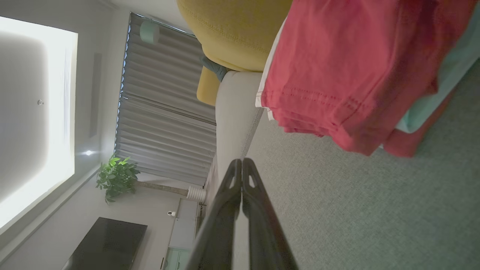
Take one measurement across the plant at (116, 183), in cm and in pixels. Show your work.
Actual size ≈ 71.8 cm
Edge pixels: (112, 201), (122, 161)
Apparent size = √((122 - 112)² + (201 - 161)²) = 41 px
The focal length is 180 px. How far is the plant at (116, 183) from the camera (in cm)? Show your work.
Depth = focal length · actual size / apparent size = 180 · 71.8 / 41 = 315.2 cm
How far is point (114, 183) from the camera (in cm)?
312.8
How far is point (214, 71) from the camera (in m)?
2.33
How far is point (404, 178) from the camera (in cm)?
11.9
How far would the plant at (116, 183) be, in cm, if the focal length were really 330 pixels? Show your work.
Depth = focal length · actual size / apparent size = 330 · 71.8 / 41 = 577.9 cm
